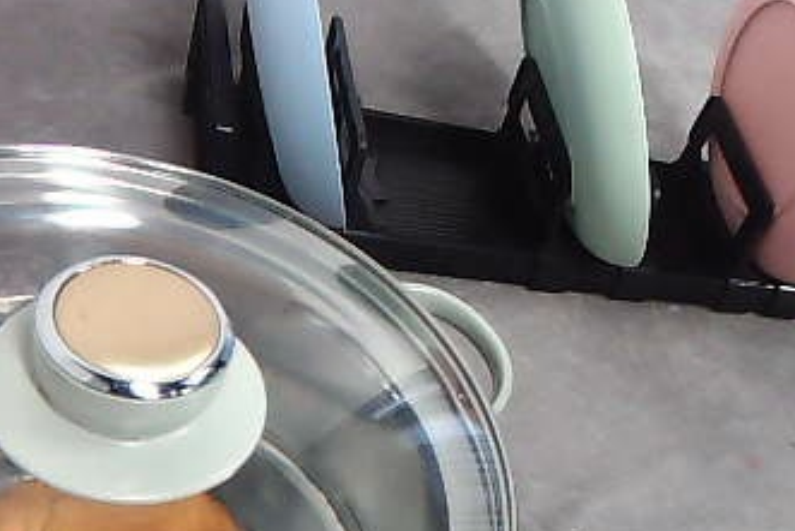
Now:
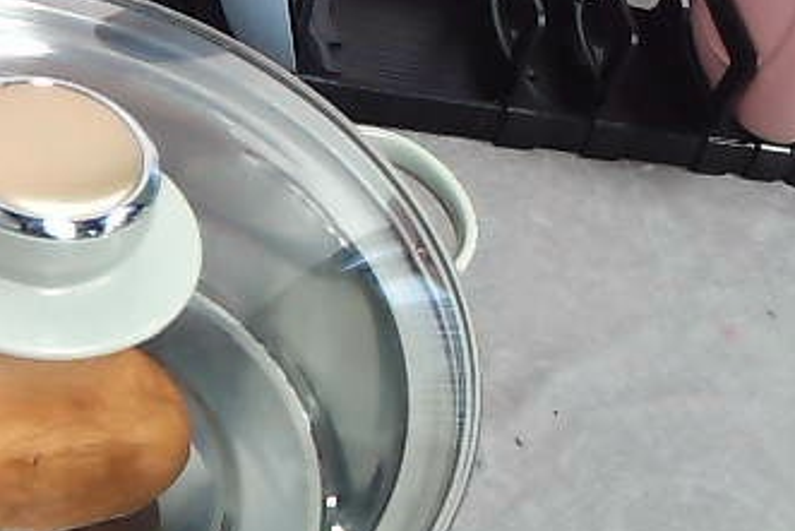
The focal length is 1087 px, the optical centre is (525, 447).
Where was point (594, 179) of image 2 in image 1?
[622, 319]
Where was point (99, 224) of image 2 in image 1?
[180, 385]
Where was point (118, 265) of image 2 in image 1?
[194, 419]
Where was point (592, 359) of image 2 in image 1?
[622, 490]
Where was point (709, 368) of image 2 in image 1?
[736, 499]
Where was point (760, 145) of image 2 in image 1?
[779, 286]
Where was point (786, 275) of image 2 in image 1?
out of view
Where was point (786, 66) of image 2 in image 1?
out of view
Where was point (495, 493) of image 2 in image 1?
out of view
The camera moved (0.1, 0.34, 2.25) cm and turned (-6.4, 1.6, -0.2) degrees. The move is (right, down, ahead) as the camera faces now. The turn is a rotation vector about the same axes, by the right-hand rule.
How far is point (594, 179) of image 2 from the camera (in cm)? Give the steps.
In image 1: (622, 319)
Lens distortion: small
With the camera's turn undone = (622, 319) rotated by (6.4, -1.6, 0.2) degrees = (594, 194)
Disparity in y = 194 − 179 = 15 px
Pixels from centre = 194 − 447 = -253 px
Depth = (focal length × move down − pixels from centre × move ahead) ÷ disparity = (1087 × 0.34 − (-253) × 2.25) ÷ 15 = (369.58 − (-569.25)) ÷ 15 = 938.83 ÷ 15 = 62.6 cm
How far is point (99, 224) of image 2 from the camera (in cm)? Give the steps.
In image 1: (180, 385)
Lens distortion: small
With the camera's turn undone = (180, 385) rotated by (6.4, -1.6, 0.2) degrees = (142, 259)
Disparity in x = 142 − 99 = 43 px
Pixels from centre = 142 − 525 = -383 px
Depth = (focal length × move right − pixels from centre × move ahead) ÷ disparity = (1087 × 0.1 − (-383) × 2.25) ÷ 43 = (108.7 − (-861.75)) ÷ 43 = 970.45 ÷ 43 = 22.6 cm
